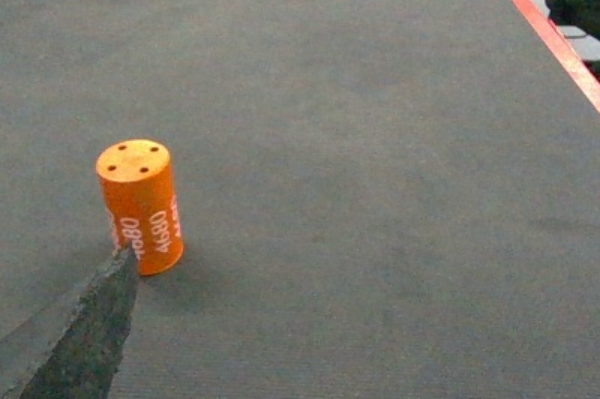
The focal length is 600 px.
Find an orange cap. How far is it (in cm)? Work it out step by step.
Location: (140, 204)
Opposite edges: (129, 139), (152, 274)
Apparent size = sqrt((152 - 129)**2 + (274 - 139)**2) = 137 px
Actual size ~ 9.1 cm
Depth = focal length * actual size / apparent size = 600 * 9.1 / 137 = 39.9 cm
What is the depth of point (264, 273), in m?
0.408
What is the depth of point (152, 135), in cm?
55.8
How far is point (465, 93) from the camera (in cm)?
65.6
